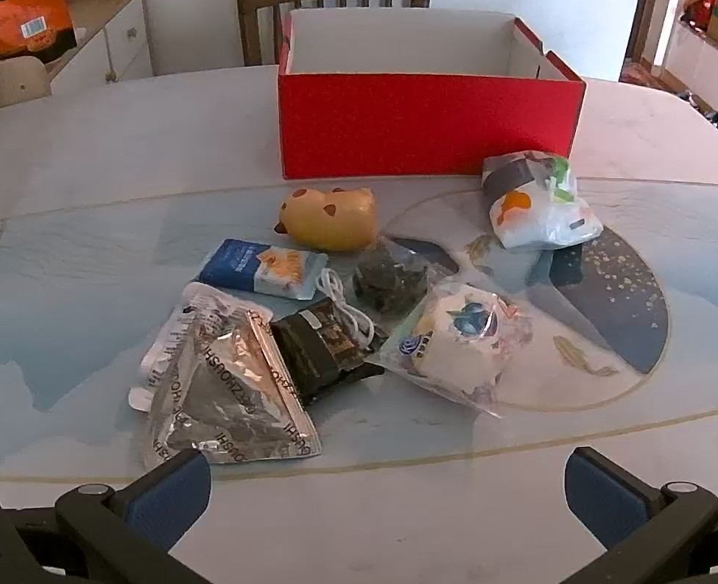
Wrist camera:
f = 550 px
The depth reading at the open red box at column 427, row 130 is 0.479 m.
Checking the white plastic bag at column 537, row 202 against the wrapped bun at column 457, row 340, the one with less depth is the wrapped bun.
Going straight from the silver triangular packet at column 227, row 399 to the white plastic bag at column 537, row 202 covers 0.282 m.
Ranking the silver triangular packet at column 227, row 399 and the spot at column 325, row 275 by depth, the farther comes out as the spot at column 325, row 275.
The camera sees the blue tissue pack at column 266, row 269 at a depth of 0.400 m.
